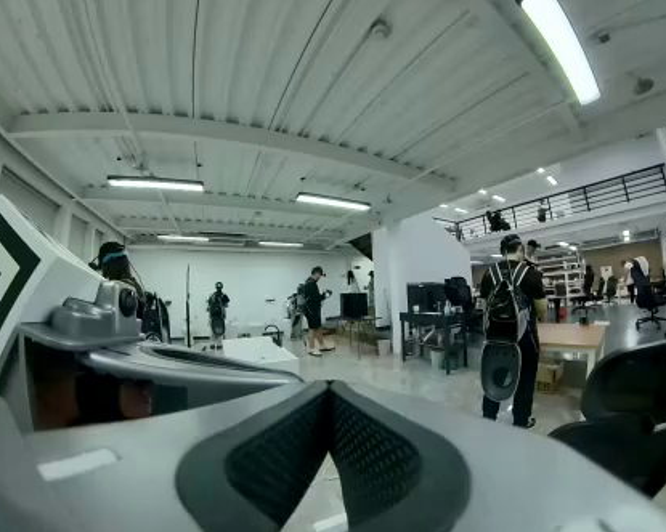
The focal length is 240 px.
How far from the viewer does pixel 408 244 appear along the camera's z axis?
16.662ft

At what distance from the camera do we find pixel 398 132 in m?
2.321

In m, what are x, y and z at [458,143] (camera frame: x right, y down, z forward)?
(1.467, -1.445, 2.473)

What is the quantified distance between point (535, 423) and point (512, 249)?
1.566 metres

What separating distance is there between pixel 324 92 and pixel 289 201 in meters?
2.606

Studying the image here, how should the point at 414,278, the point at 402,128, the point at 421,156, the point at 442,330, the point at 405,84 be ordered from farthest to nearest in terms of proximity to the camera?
the point at 414,278 > the point at 442,330 > the point at 421,156 > the point at 402,128 > the point at 405,84

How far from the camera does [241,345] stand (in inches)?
125.98

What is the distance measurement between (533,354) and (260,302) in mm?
5184

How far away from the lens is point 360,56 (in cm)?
140.1

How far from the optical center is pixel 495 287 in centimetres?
167.8

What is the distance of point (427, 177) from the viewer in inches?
127.00

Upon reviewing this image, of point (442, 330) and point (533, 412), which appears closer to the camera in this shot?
point (533, 412)

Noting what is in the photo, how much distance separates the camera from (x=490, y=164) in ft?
9.429

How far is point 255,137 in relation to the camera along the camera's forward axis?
2.152 meters

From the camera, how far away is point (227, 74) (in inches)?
57.87

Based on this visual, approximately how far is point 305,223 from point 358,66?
3785 mm

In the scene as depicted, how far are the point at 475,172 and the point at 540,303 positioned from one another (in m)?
2.363

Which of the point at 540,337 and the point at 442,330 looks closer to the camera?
the point at 540,337

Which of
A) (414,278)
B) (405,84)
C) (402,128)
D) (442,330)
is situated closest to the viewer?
(405,84)

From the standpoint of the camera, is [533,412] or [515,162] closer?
[533,412]

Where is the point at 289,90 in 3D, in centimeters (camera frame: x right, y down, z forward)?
(-36.0, -144.3, 171.9)

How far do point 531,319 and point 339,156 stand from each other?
2.429 meters

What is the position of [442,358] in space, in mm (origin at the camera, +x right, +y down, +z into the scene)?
(1684, 1433, 3424)
